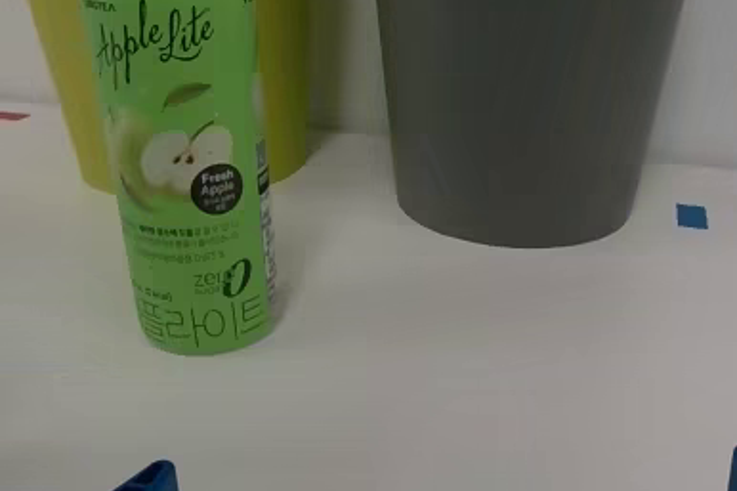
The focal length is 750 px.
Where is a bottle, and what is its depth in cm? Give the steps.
Pixel: (170, 23)
Endpoints: (97, 93), (259, 80)
Apparent size = √((259 - 97)² + (93 - 80)²) = 163 px
Real size ≈ 6.0 cm
Distance = focal length · real size / apparent size = 750 · 6.0 / 163 = 27.6 cm
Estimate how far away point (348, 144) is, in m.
0.593
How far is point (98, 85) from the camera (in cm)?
28.1
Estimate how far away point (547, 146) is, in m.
0.407
